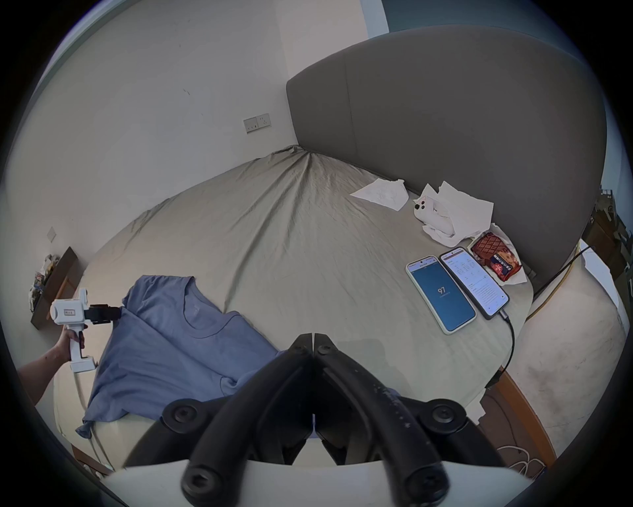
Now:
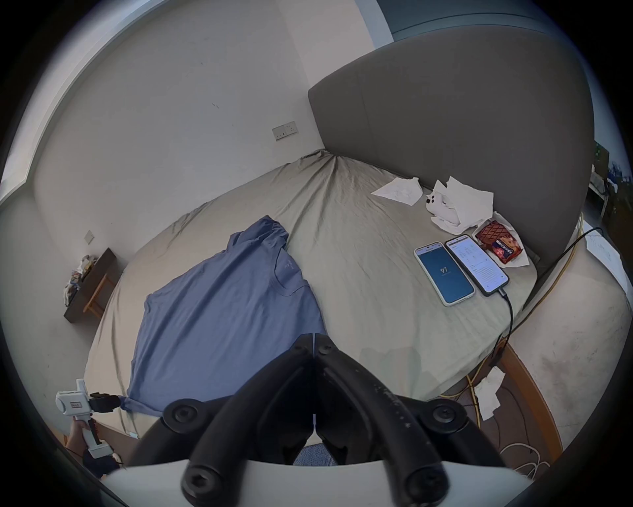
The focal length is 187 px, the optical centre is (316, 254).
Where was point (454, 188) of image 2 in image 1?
[448, 194]
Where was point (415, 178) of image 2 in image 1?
[400, 181]
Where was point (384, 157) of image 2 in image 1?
[365, 155]
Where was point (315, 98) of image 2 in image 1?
[293, 89]
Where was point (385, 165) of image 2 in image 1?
[365, 165]
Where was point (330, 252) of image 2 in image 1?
[303, 265]
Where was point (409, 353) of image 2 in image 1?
[408, 394]
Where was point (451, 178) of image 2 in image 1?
[445, 183]
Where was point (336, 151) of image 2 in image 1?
[310, 148]
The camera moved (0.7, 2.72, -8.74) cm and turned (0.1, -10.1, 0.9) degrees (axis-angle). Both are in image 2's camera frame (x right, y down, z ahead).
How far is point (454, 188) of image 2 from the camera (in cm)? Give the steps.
Match in image 1: (448, 194)
Lens distortion: too large to triangulate
Depth by eye ≈ 39.4 cm
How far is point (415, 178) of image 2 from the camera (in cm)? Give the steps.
Match in image 1: (400, 181)
Lens distortion: too large to triangulate
Depth by eye ≈ 54.8 cm
